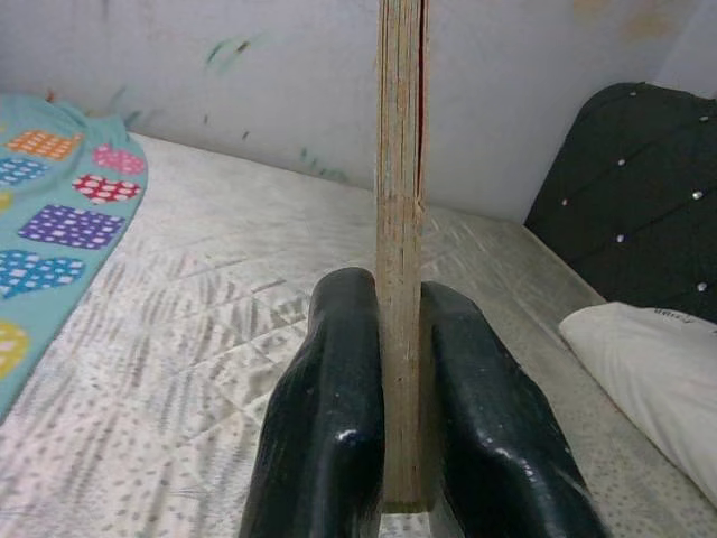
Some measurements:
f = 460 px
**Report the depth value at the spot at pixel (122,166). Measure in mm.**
1075 mm

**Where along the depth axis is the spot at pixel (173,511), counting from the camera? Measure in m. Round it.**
0.44 m

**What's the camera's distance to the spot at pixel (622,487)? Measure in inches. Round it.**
26 in

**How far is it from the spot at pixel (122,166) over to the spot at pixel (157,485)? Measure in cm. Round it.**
85 cm

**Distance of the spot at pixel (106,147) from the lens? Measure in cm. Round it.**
113 cm

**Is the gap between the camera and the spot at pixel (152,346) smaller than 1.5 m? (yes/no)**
yes

